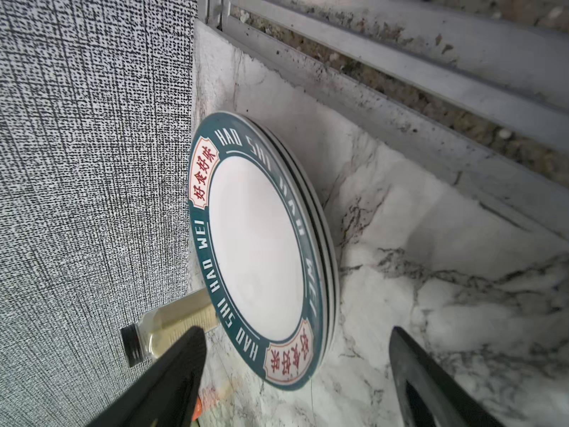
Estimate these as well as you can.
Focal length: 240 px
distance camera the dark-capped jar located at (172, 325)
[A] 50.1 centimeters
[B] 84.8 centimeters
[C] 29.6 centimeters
[C] 29.6 centimeters
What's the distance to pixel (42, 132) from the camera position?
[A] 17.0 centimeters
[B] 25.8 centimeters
[B] 25.8 centimeters
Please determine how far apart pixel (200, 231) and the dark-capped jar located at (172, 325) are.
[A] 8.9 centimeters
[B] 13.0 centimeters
[B] 13.0 centimeters
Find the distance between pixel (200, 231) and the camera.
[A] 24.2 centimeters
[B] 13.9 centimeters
[A] 24.2 centimeters
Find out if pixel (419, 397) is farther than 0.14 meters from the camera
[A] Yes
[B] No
[B] No
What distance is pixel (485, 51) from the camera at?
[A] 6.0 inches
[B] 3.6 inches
[B] 3.6 inches
